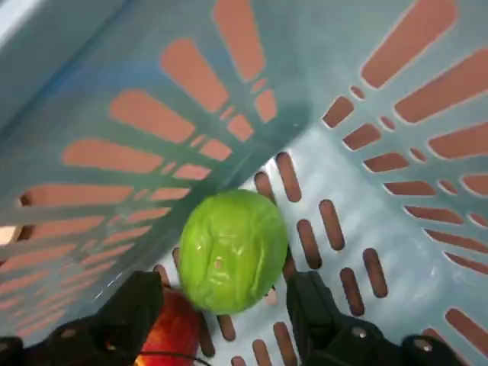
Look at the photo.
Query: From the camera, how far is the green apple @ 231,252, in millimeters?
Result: around 155 millimeters
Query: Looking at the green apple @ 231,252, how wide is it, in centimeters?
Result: around 6.7 centimeters
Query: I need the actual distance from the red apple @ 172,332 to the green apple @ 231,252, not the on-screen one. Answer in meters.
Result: around 0.074 meters
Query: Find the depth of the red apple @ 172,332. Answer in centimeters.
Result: around 18.4 centimeters
